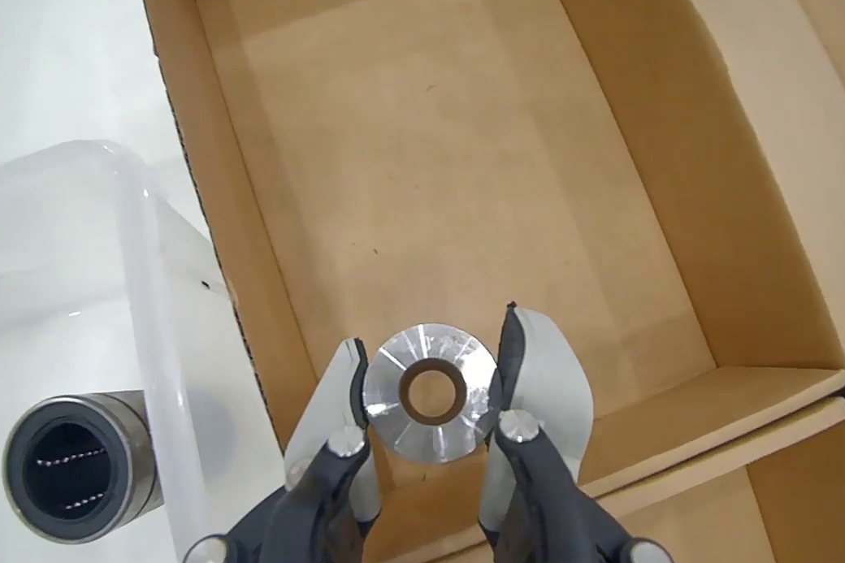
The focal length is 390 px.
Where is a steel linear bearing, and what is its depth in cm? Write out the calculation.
Position in the image: (78, 465)
Edges: (64, 396), (93, 540)
Span in the image = √((93 - 64)² + (540 - 396)²) = 147 px
Actual span ≈ 4.9 cm
Depth = focal length · actual span / span in the image = 390 · 4.9 / 147 = 13.0 cm
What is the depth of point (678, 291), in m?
0.204
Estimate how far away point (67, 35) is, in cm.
21.5
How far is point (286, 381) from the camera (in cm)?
15.8
